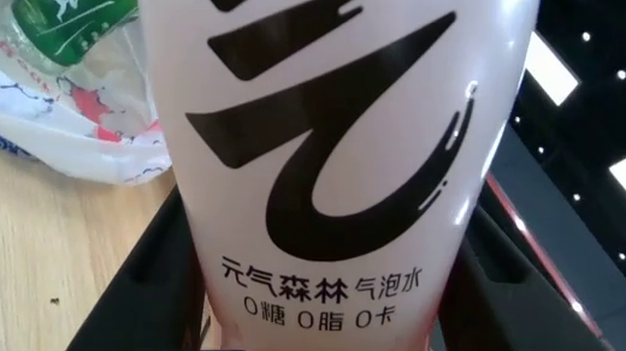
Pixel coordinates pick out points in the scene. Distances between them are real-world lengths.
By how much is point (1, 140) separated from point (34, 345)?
0.142 metres

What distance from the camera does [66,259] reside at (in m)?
0.267

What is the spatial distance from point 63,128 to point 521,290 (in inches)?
10.87

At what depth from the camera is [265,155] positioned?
0.061 metres

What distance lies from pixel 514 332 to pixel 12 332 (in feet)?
0.815

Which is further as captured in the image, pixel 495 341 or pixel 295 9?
pixel 495 341

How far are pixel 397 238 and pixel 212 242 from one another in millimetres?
35

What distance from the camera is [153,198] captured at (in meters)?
0.428

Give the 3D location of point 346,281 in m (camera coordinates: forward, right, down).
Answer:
(0.072, 0.006, 0.019)

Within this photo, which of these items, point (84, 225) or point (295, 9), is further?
point (84, 225)

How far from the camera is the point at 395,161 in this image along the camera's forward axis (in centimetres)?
6.1

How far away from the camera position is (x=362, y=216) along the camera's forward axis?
6.6 cm

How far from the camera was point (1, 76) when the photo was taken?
0.239 meters

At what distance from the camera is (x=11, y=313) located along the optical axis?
209mm

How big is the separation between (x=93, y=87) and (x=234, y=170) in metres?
0.413

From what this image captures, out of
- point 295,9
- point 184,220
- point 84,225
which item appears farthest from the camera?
point 84,225

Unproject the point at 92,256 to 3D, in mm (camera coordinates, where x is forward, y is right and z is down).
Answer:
(292, -171, 63)

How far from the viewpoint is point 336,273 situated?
0.233ft

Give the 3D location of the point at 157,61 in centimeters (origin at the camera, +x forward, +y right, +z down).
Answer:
(6.1, -2.5, -1.8)

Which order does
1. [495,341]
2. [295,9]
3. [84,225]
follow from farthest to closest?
[84,225], [495,341], [295,9]

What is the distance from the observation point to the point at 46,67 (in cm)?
34.7

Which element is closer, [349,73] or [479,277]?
[349,73]
